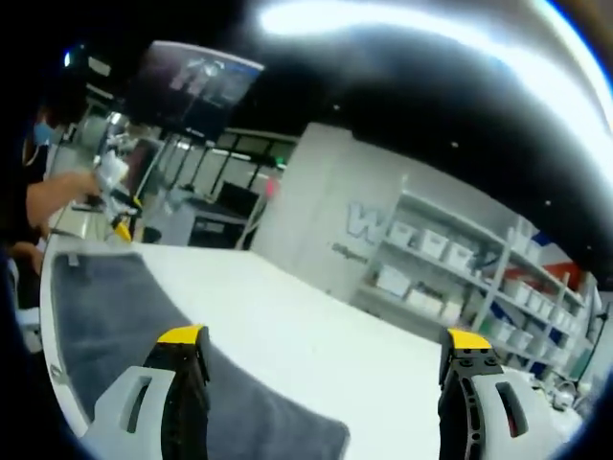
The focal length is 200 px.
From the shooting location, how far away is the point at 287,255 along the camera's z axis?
9.122 ft

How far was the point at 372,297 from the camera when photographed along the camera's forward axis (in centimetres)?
247.5

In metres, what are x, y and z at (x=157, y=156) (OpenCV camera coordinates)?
(-0.520, -0.268, 0.466)

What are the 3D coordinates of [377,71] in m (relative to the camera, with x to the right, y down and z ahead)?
(0.615, -1.724, 1.489)

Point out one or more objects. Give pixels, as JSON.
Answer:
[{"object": "shelving rack", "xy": [479, 278]}]

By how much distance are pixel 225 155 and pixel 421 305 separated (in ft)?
15.01

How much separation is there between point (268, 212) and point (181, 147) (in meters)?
3.77

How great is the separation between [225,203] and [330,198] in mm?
1978

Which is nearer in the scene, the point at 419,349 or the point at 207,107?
the point at 207,107

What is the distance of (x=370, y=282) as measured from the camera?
2.32m

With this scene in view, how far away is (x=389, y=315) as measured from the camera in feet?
7.85

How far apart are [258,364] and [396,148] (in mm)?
3050

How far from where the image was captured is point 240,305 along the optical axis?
568 millimetres

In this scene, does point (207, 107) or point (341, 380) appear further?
point (207, 107)

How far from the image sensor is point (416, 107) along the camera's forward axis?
1.79m

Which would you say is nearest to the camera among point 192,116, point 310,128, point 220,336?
point 220,336

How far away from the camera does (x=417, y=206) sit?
218.1 cm

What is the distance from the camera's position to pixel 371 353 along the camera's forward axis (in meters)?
0.59
